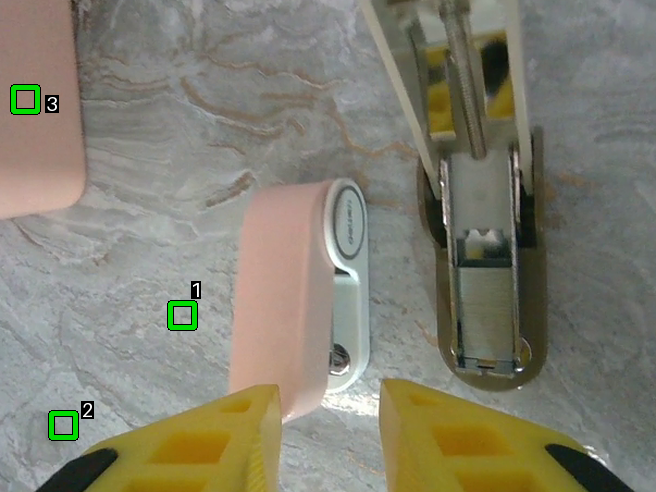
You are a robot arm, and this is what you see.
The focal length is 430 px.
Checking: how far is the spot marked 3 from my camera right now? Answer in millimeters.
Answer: Maybe 166 millimeters.
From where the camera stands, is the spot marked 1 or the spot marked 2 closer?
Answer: That would be the spot marked 1.
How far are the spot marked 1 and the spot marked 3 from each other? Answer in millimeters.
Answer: The distance is about 106 millimeters.
